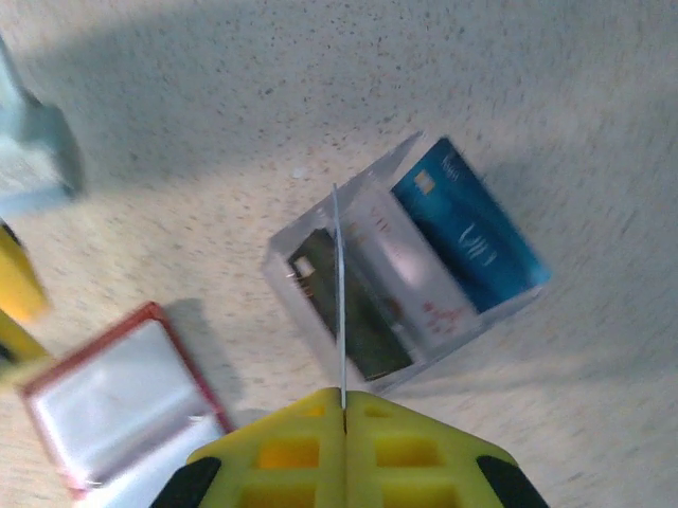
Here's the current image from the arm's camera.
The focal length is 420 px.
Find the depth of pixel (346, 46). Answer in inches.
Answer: Estimated at 11.5 in.
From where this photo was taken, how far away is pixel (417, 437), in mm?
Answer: Around 70 mm.
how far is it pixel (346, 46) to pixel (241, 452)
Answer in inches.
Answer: roughly 11.5 in
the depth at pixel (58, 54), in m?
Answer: 0.304 m from the camera.
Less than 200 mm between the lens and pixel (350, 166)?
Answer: No.
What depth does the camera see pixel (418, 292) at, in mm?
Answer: Estimated at 217 mm.
